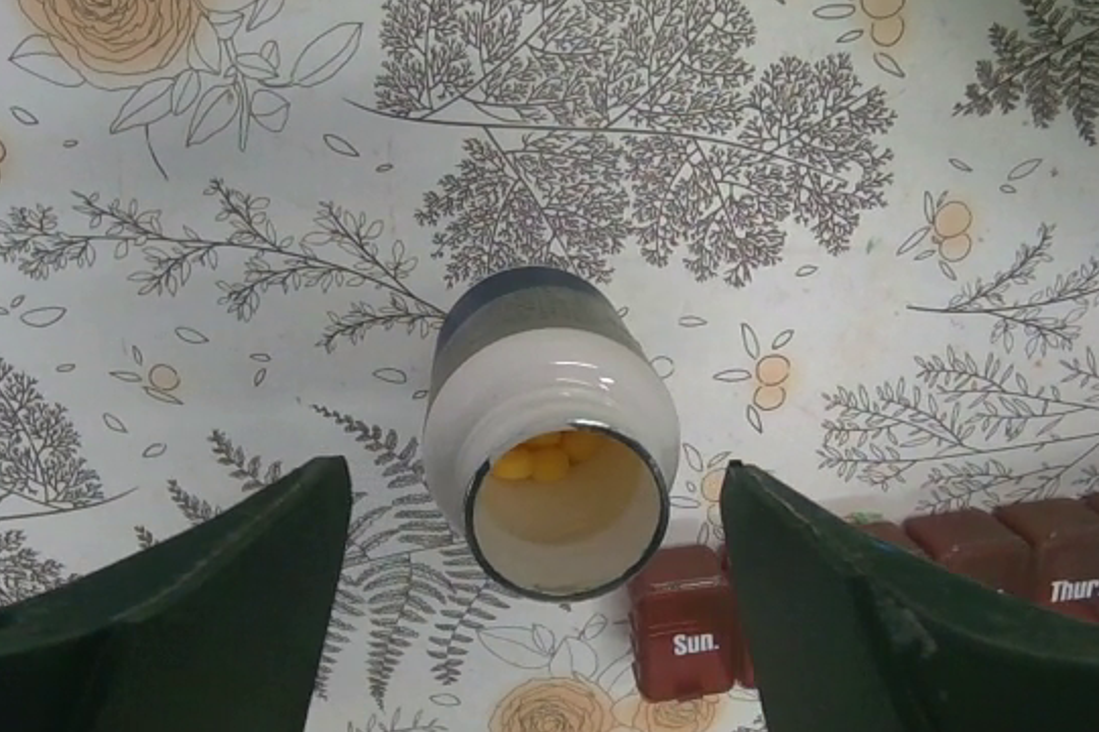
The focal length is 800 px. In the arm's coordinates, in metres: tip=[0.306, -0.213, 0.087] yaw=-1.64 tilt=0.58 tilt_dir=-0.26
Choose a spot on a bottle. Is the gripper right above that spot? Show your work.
Bottle: at (543, 525)
Where the gripper would land: (535, 481)
Gap right in the image ≈ 0.000 m
Gap up in the image ≈ -0.004 m
Image right, in the arm's axes = (cos(yaw), sin(yaw)) = (cos(-1.64), sin(-1.64)) = (-0.069, -0.998)
Image up, in the arm's axes = (-sin(yaw), cos(yaw)) = (0.998, -0.069)
Move = gap right × image right + gap up × image up = 0.000 × (-0.069, -0.998) + (-0.004) × (0.998, -0.069) = (-0.004, 0.000) m
Goal = tip + move = (0.306, -0.213) + (-0.004, 0.000) = (0.302, -0.213) m
Length of the move = √((-0.004)² + 0.000²) = 0.004 m
Lined up (within 0.02 m)? 0.004 < 0.02, so yes
